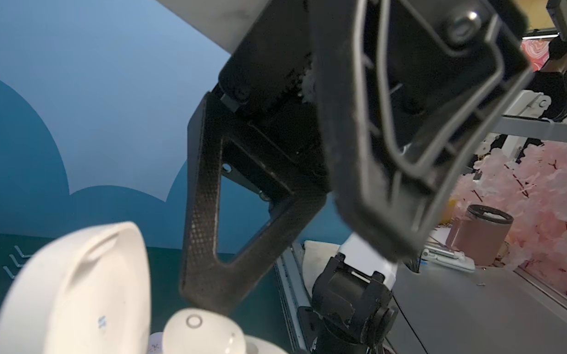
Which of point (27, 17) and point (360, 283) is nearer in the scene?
point (360, 283)

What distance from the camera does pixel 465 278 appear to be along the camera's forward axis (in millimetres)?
758

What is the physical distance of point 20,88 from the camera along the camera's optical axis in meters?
0.508

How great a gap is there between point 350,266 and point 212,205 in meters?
0.329

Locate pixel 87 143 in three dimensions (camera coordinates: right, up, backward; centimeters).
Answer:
(-40.3, 6.5, -56.7)

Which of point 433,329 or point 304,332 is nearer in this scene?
point 304,332

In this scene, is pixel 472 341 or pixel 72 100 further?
pixel 472 341

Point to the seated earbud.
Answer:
[203,347]

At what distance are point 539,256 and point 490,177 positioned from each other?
0.208m

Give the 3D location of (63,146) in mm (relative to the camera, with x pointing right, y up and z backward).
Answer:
(-452, 59, -557)

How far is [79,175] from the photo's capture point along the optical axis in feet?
1.910

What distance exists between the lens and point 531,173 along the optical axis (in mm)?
912

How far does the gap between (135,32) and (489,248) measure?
0.858 m

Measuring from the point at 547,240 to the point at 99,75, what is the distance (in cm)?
102.7

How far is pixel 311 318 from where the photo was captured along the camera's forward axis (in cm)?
51.1

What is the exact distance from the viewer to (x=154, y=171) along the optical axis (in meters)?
0.616

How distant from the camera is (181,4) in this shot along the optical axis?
4.27 inches

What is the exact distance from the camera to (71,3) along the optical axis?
49.3 cm
